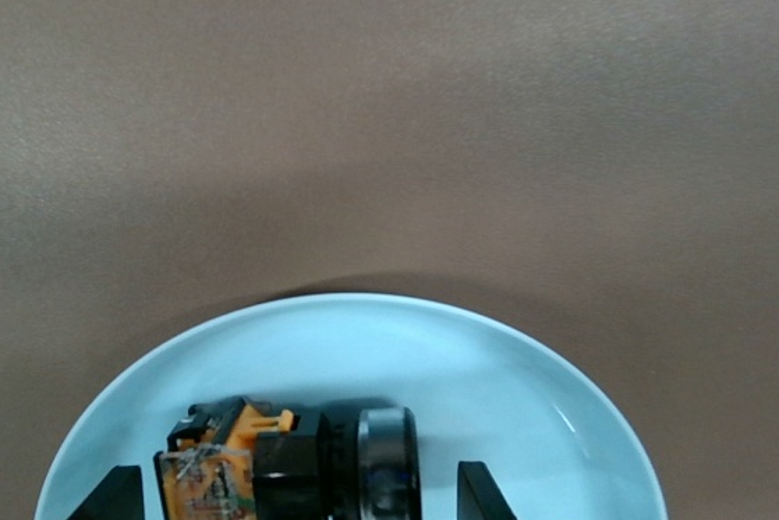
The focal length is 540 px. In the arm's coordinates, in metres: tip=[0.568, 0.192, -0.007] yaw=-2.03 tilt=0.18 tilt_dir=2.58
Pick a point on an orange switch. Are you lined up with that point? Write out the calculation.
Orange switch: at (293, 494)
Going straight down, the gripper lands at: (303, 475)
Gap right in the image ≈ 0.000 m
Gap up in the image ≈ 0.014 m, ignoring height (the point only appears below the landing spot because of the viewpoint)
Image right, in the arm's axes = (cos(yaw), sin(yaw)) = (cos(-2.03), sin(-2.03)) = (-0.443, -0.896)
Image up, in the arm's axes = (-sin(yaw), cos(yaw)) = (0.896, -0.443)
Move = gap right · image right + gap up · image up = 0.000 · (-0.443, -0.896) + 0.014 · (0.896, -0.443) = (0.013, -0.006) m
Goal = tip + move = (0.568, 0.192) + (0.013, -0.006) = (0.581, 0.186) m
Length of the move = √(0.013² + (-0.006)²) = 0.014 m
Lined up (within 0.02 m)? 0.014 < 0.02, so yes
